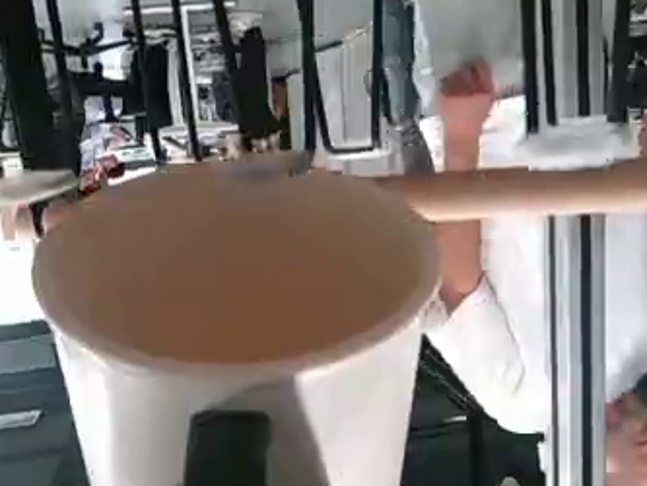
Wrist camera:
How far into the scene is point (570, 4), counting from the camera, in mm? The camera is 633 mm from point (570, 4).
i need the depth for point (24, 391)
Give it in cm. Close to 663.3 cm.
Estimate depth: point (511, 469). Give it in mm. 5250 mm.
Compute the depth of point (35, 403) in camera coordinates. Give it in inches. The depth is 253.7 in.
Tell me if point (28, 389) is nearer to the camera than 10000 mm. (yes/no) Yes
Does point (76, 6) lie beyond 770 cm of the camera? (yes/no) No
